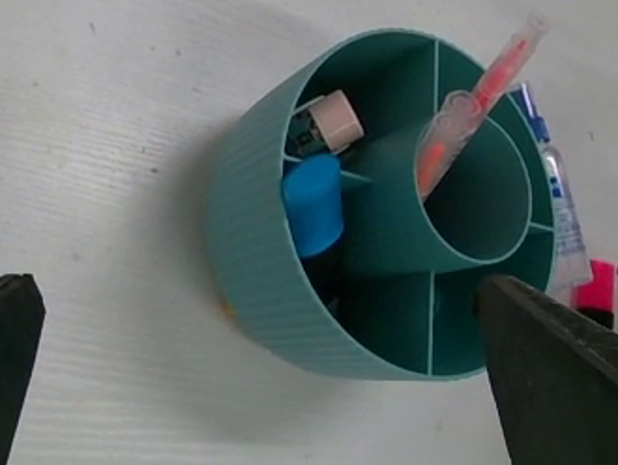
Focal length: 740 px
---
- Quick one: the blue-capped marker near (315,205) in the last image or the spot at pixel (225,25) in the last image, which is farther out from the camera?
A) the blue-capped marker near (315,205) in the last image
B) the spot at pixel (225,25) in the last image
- B
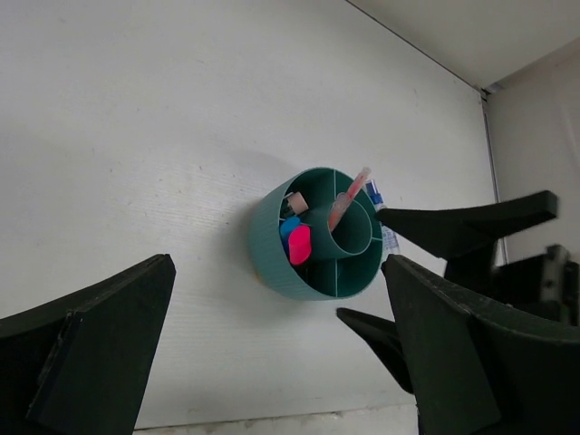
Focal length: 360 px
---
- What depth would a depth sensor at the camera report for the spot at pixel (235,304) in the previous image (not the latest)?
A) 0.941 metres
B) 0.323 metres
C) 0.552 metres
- B
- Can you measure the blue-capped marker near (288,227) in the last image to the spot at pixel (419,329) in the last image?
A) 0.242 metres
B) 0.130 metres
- A
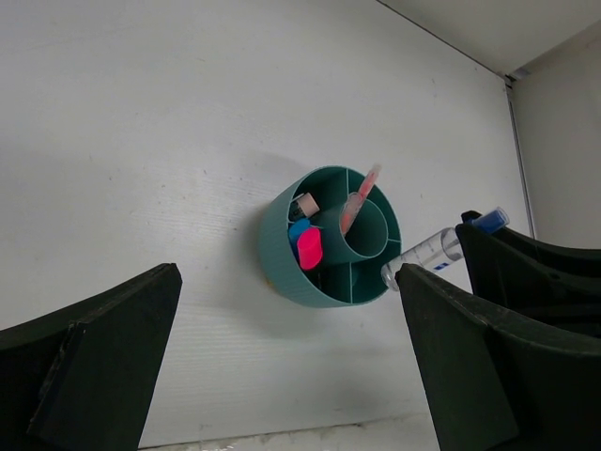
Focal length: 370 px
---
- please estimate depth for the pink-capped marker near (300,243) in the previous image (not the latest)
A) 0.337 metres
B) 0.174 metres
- A
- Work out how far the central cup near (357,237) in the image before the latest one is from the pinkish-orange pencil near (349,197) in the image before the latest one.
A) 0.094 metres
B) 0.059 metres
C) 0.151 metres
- B
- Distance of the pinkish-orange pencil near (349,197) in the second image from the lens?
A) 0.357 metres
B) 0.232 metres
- A
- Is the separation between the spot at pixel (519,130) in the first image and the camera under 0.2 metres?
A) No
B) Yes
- A
